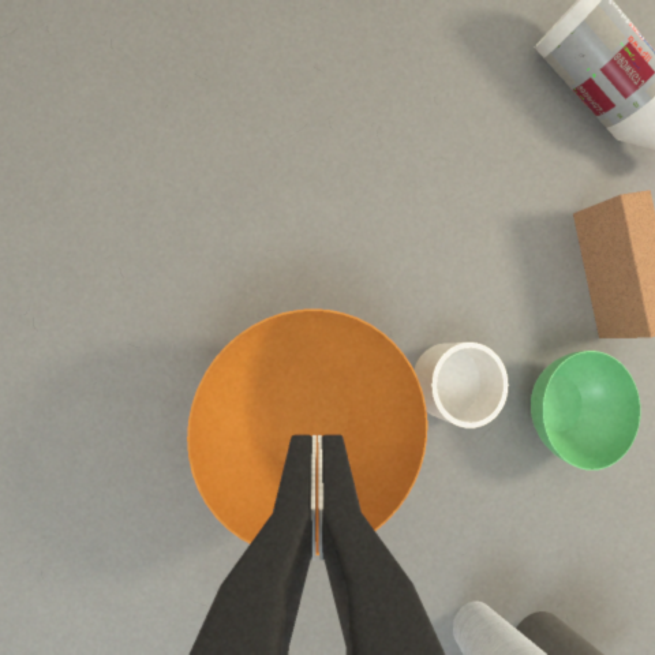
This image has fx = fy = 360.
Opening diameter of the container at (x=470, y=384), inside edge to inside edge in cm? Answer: 6.7 centimetres
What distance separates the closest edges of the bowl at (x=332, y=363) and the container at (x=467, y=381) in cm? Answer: 3.2 centimetres
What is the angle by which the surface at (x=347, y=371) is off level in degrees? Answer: 39 degrees
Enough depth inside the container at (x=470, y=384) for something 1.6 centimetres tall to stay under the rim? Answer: yes
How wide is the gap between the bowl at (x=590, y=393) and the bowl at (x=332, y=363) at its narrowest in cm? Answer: 13.7 centimetres
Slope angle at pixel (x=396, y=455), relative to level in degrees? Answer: 63 degrees
